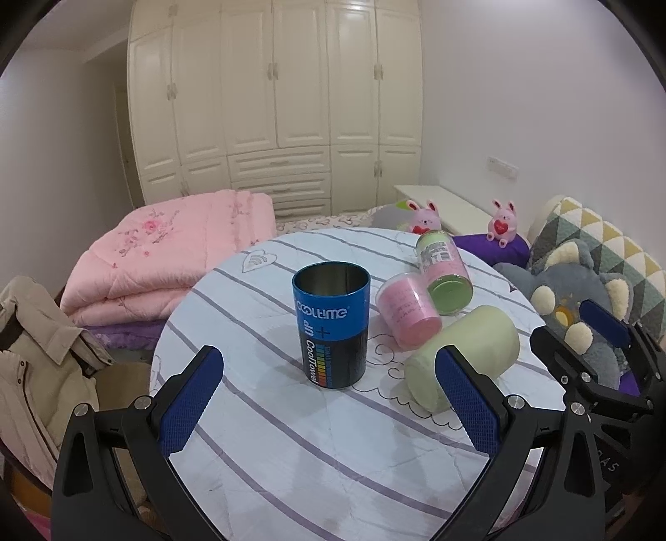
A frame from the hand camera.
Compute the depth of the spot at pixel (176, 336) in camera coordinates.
around 28.8 cm
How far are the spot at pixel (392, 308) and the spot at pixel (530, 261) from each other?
around 84.6 cm
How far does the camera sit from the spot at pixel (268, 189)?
around 189.3 cm
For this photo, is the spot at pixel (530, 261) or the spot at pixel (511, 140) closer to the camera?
the spot at pixel (530, 261)
